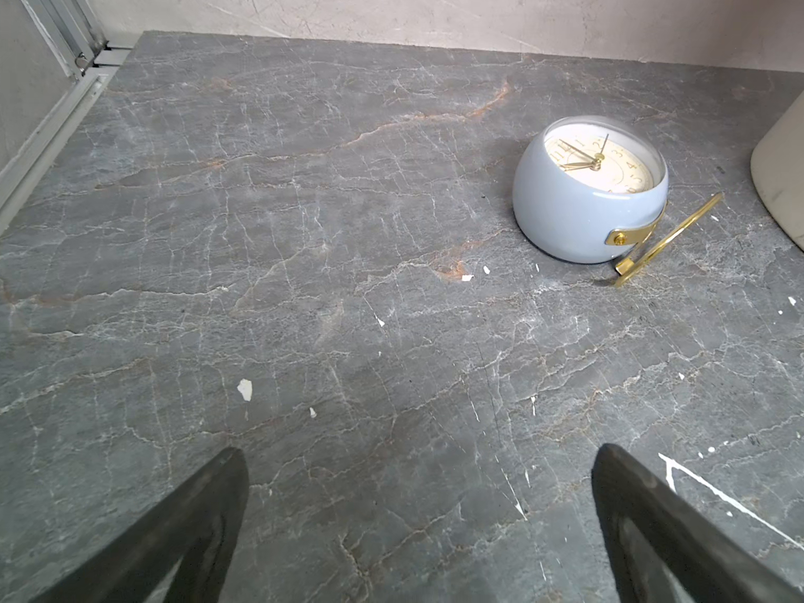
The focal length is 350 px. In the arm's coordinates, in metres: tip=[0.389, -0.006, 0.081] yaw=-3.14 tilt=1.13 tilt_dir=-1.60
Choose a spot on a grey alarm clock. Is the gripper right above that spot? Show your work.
Grey alarm clock: pixel (572, 201)
Where the gripper would land: (407, 508)
Gap right in the picture ≈ 0.086 m
Gap up in the picture ≈ 0.129 m
Picture right, in the arm's axes = (cos(yaw), sin(yaw)) = (cos(-3.14), sin(-3.14)) = (-1.000, -0.002)
Picture up, in the arm's axes = (-sin(yaw), cos(yaw)) = (0.002, -1.000)
Move = gap right × picture right + gap up × picture up = 0.086 × (-1.000, -0.002) + 0.129 × (0.002, -1.000) = (-0.086, -0.129) m
Target = tip + move = (0.389, -0.006) + (-0.086, -0.129) = (0.303, -0.135) m
Length of the move = √((-0.086)² + (-0.129)²) = 0.155 m
Lined up (within 0.02 m)? 0.155 ≥ 0.02, so no
